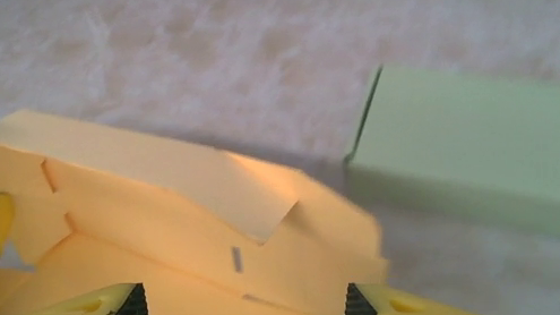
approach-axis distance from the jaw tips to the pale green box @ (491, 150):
19.4 cm
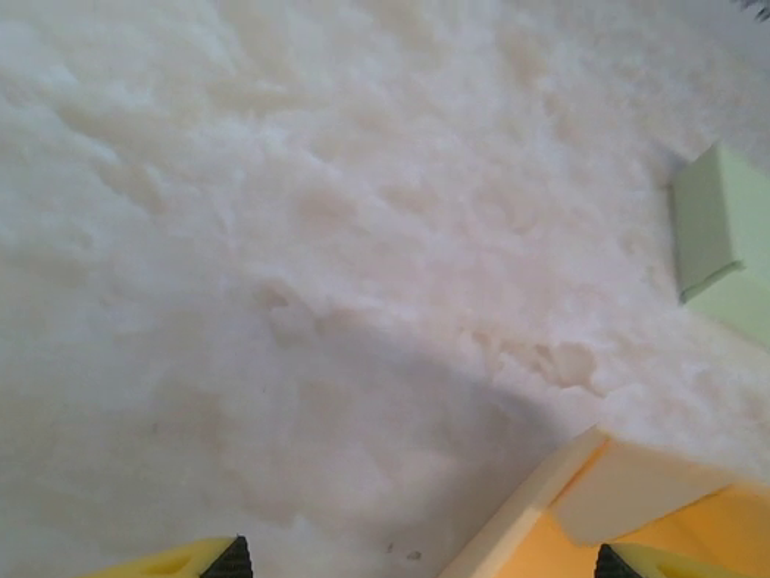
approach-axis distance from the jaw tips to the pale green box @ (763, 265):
26.5 cm
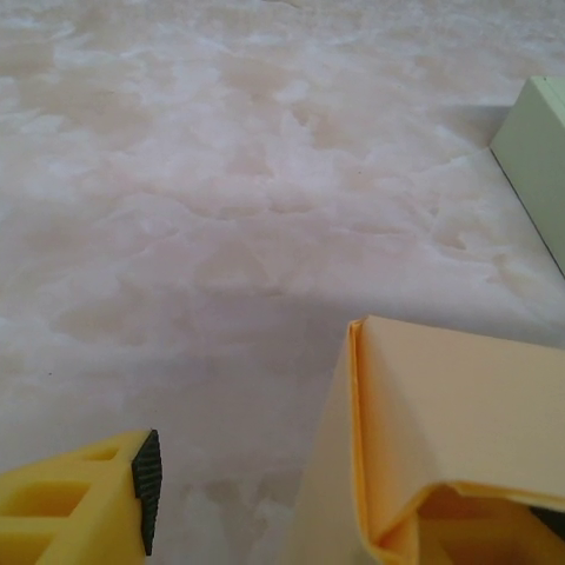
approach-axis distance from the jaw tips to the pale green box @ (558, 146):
13.3 cm
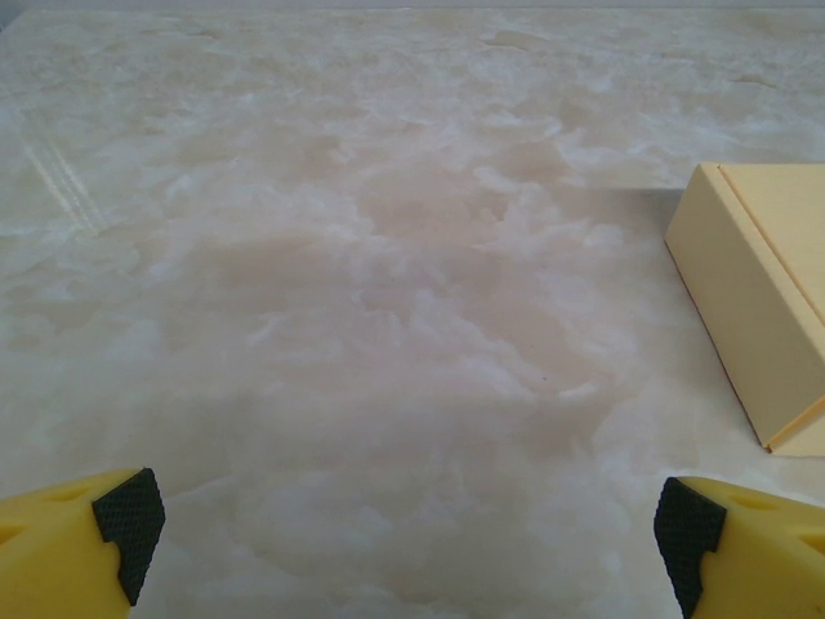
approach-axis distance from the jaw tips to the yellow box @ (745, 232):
9.8 cm
